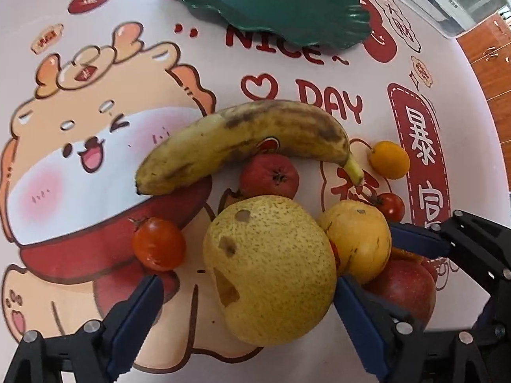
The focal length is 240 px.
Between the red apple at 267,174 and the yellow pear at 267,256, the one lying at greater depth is the red apple.
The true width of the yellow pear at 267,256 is 5.4 centimetres.
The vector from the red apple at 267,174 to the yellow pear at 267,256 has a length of 5.2 centimetres.
